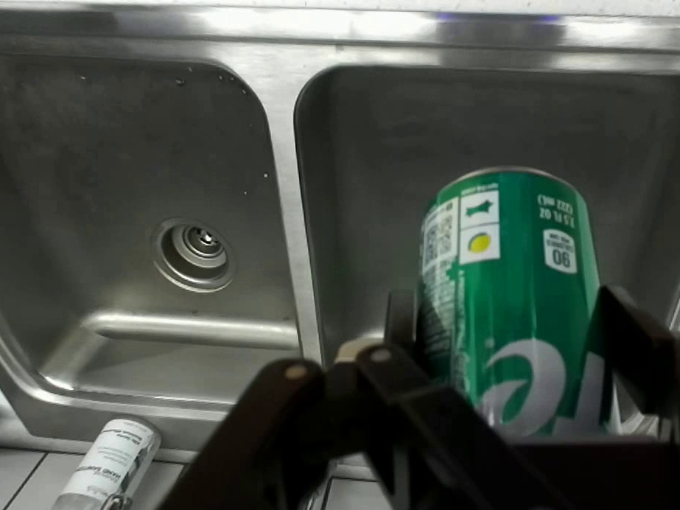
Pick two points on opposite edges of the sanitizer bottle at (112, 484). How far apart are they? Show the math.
Actual size ≈ 7.4 cm
Edge pixels: (76, 467), (135, 495)
Size in pixels = √((135 - 76)² + (495 - 467)²) = 65 px
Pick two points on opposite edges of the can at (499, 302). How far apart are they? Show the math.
Actual size ≈ 4.9 cm
Edge pixels: (420, 307), (597, 298)
Size in pixels = √((597 - 420)² + (307 - 298)²) = 177 px
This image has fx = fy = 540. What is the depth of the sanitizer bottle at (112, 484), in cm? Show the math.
Distance = focal length · actual size / size in pixels = 540 · 7.4 / 65 = 61.5 cm
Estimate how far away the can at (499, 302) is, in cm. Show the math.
Distance = focal length · actual size / size in pixels = 540 · 4.9 / 177 = 14.9 cm
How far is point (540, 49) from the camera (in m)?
0.392
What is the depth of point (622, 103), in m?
0.527
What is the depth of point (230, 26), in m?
0.412
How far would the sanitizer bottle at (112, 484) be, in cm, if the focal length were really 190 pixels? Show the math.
Distance = focal length · actual size / size in pixels = 190 · 7.4 / 65 = 21.6 cm
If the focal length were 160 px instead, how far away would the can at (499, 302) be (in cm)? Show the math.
Distance = focal length · actual size / size in pixels = 160 · 4.9 / 177 = 4.4 cm
